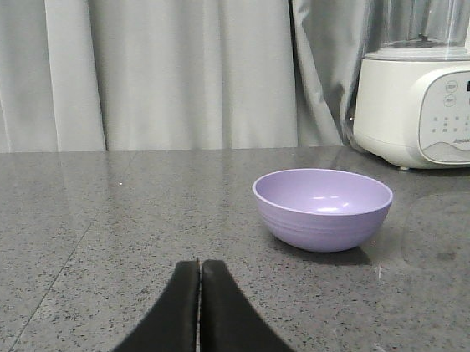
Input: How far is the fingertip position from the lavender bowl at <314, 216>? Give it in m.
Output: About 0.264 m.
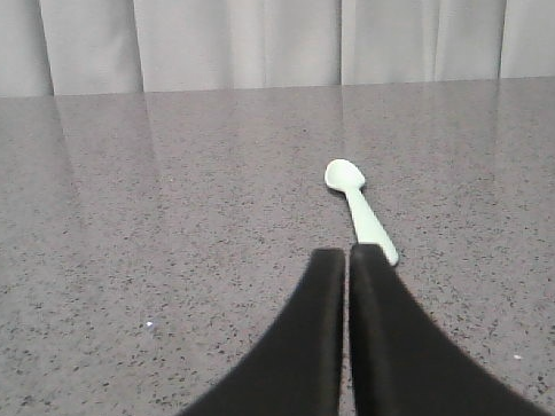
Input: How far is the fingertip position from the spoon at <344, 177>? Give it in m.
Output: About 0.352 m.
